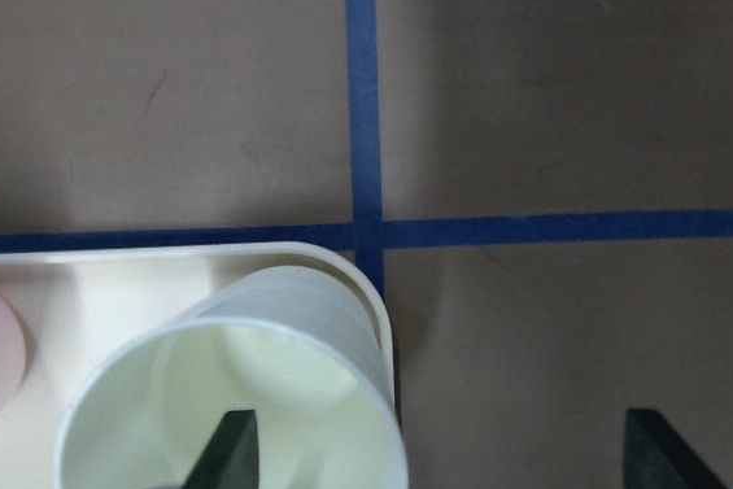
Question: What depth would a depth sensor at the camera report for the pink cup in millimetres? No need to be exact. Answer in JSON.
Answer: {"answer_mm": 200}

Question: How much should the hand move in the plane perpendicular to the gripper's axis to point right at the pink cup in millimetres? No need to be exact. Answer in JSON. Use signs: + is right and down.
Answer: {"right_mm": -145, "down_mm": -8}

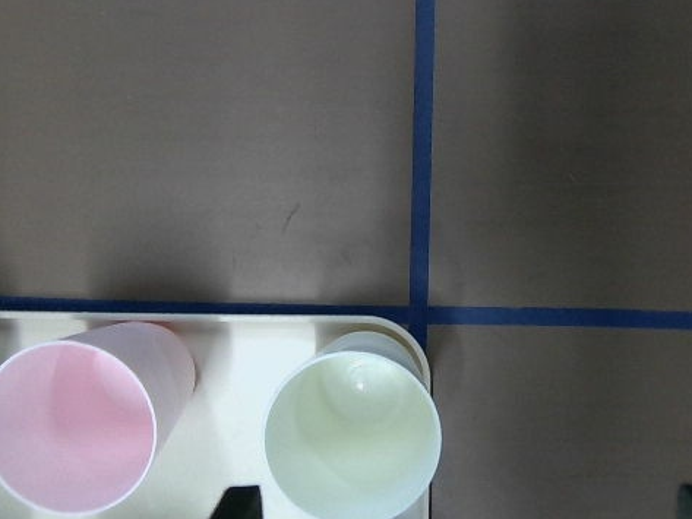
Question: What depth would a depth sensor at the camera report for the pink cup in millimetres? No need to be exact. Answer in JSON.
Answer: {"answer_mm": 316}

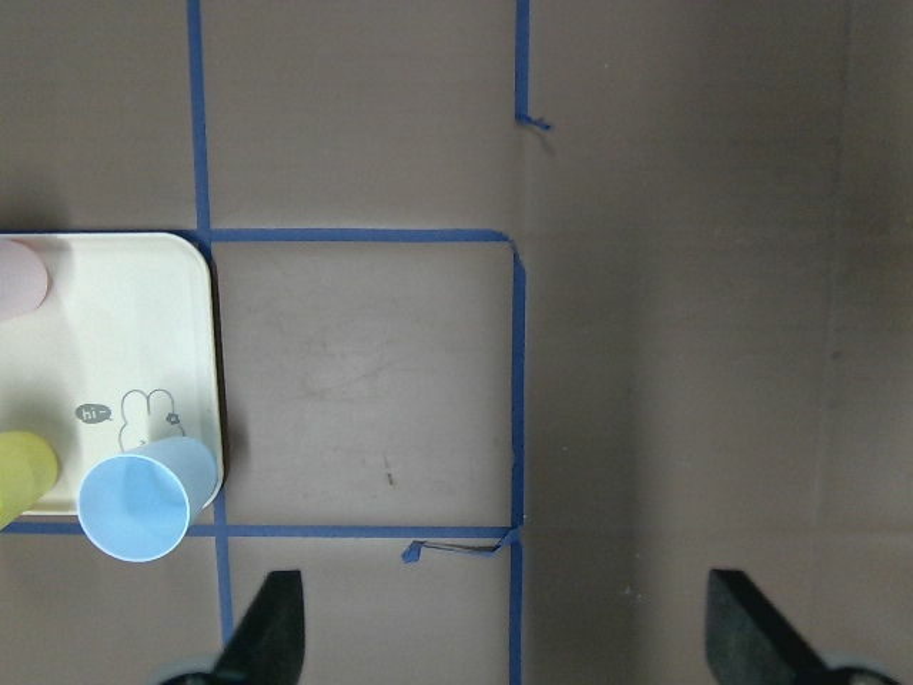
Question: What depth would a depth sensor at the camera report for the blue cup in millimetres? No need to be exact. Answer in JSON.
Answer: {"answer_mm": 501}

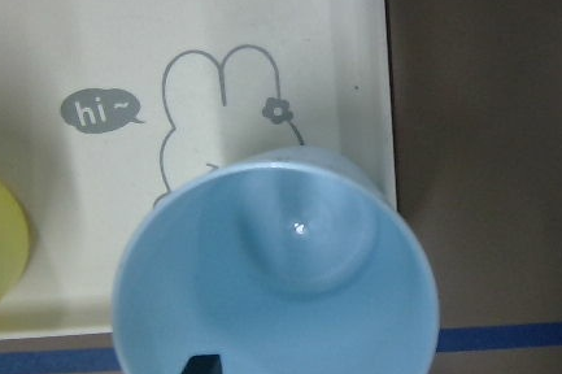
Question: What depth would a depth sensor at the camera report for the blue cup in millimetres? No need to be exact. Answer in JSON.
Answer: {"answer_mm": 213}

